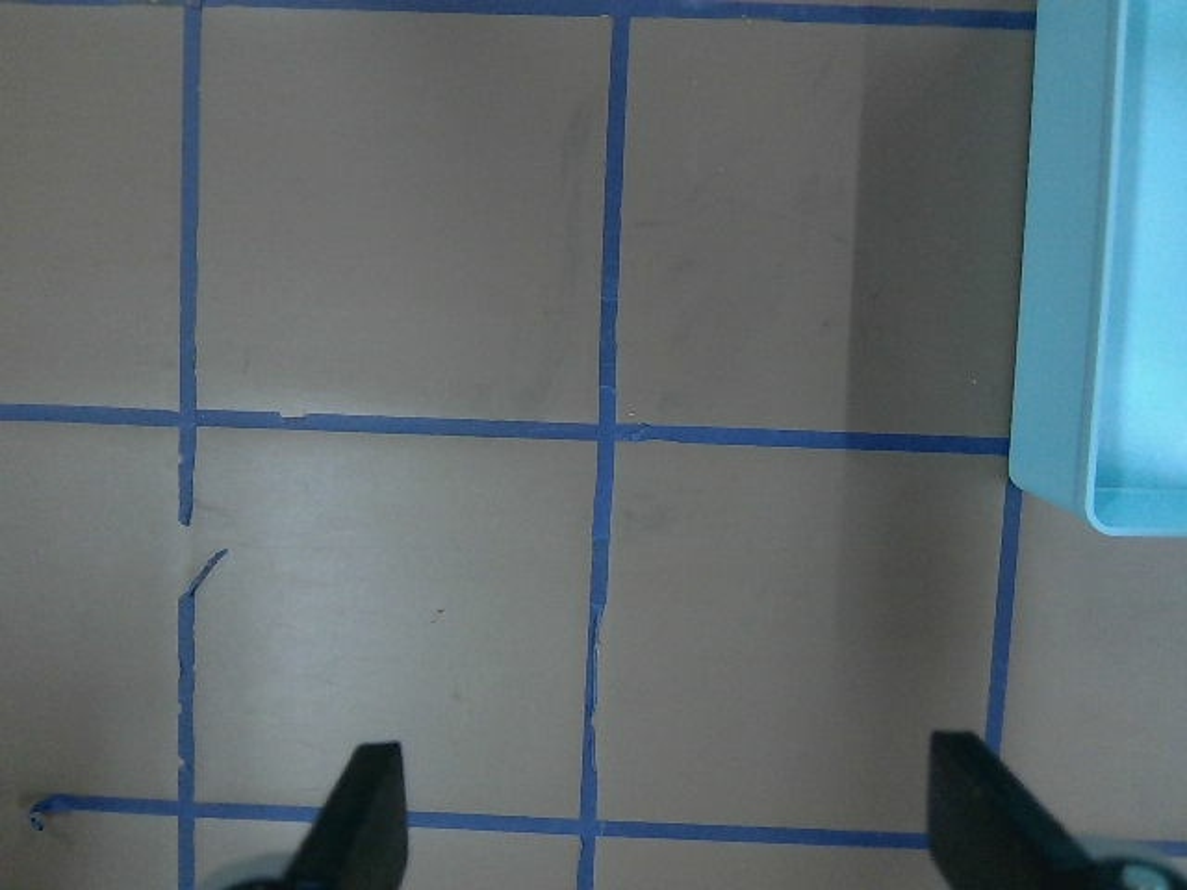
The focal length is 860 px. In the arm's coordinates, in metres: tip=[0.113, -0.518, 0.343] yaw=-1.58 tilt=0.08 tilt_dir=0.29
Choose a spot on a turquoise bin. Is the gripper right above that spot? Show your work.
Turquoise bin: pixel (1110, 41)
Where the gripper would land: (635, 532)
Gap right in the image ~ 0.224 m
Gap up in the image ~ 0.237 m
Image right, in the arm's axes = (cos(yaw), sin(yaw)) = (cos(-1.58), sin(-1.58)) = (-0.009, -1.000)
Image up, in the arm's axes = (-sin(yaw), cos(yaw)) = (1.000, -0.009)
Move = gap right * image right + gap up * image up = 0.224 * (-0.009, -1.000) + 0.237 * (1.000, -0.009) = (0.235, -0.226) m
New position = tip + move = (0.113, -0.518) + (0.235, -0.226) = (0.348, -0.744) m
Length of the move = sqrt(0.235**2 + (-0.226)**2) = 0.326 m
Lined up (within 0.02 m)? 0.326 >= 0.02, so no
